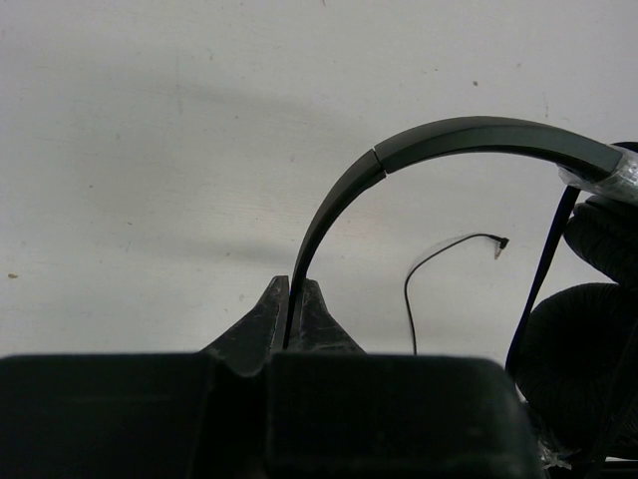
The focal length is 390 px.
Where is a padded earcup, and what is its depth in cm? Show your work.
Pixel: (579, 328)
Edge pixels: (546, 422), (595, 284)
Size in the image = sqrt((595 - 546)^2 + (422 - 284)^2) = 146 px
Physical size: about 6.2 cm
Depth = focal length * physical size / size in the image = 390 * 6.2 / 146 = 16.6 cm
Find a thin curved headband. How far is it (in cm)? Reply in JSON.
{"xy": [581, 155], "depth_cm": 10.4}
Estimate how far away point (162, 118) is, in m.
0.38
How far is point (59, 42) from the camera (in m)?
0.35
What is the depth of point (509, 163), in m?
0.48
